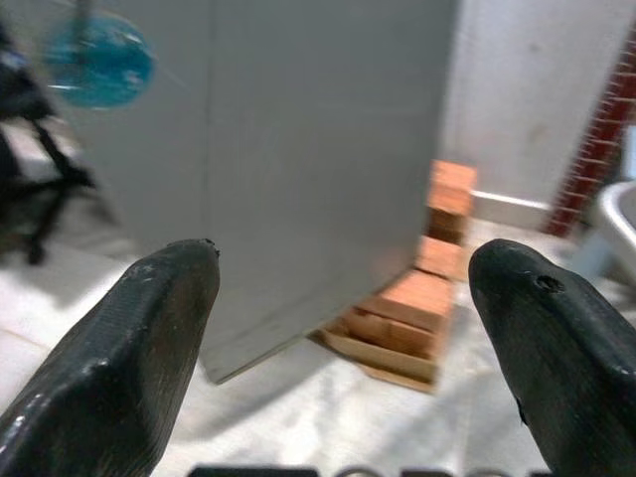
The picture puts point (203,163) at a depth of 38cm.
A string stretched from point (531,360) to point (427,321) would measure 73cm.
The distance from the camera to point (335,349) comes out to 88cm.
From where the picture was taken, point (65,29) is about 26cm away.
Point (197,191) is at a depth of 39cm.
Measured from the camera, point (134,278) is 7cm away.
